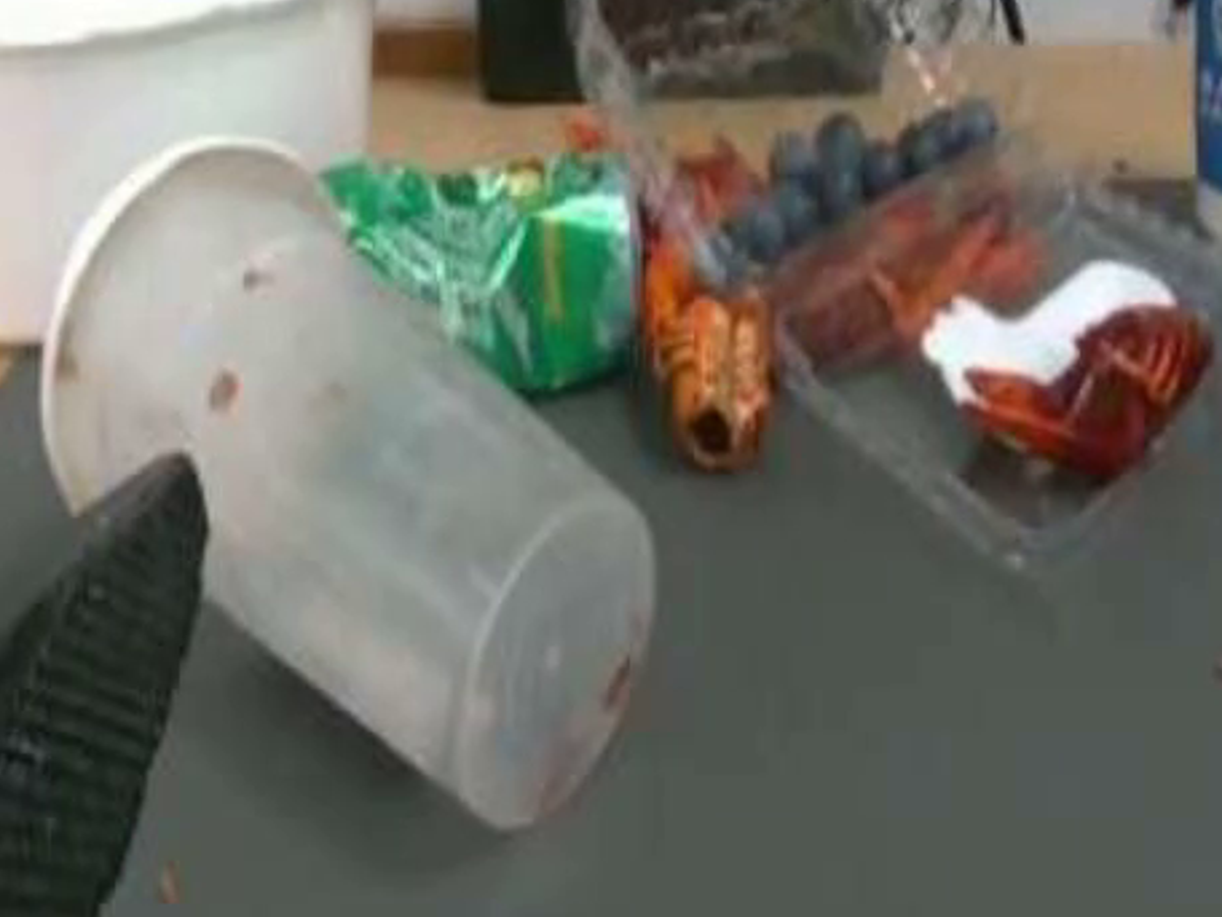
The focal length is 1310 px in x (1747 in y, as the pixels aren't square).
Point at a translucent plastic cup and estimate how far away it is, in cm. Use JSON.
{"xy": [411, 534], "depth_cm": 26.0}
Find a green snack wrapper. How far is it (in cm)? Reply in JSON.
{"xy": [518, 253], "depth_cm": 41.6}
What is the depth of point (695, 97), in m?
0.475
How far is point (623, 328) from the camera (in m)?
0.429
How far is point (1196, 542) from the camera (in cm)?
36.2
